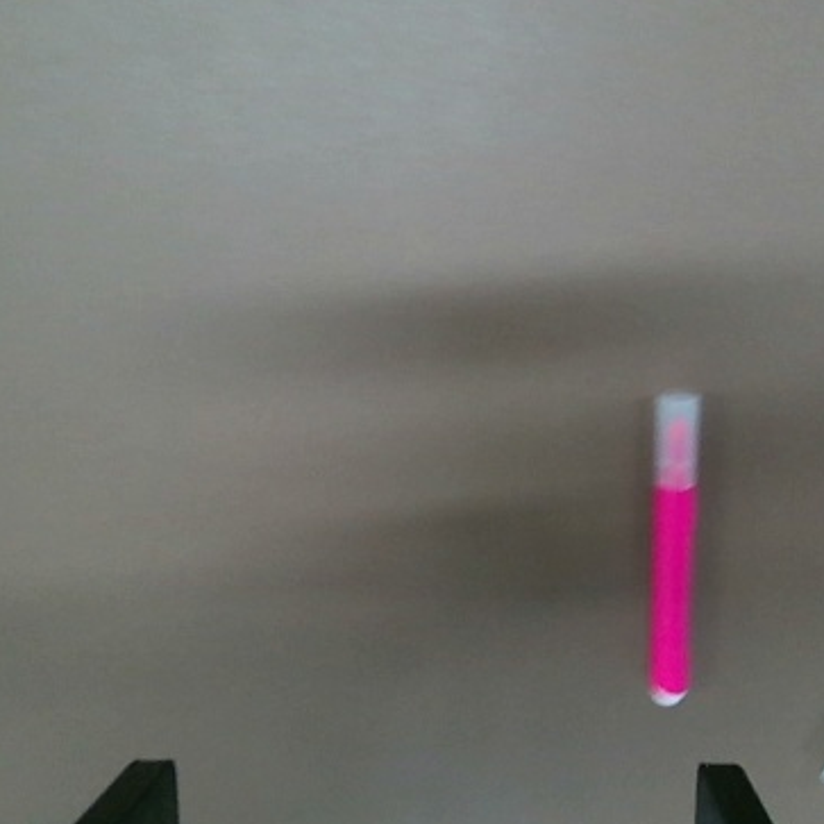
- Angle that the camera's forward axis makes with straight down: 16°
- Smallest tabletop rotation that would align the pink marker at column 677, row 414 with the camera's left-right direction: 87°
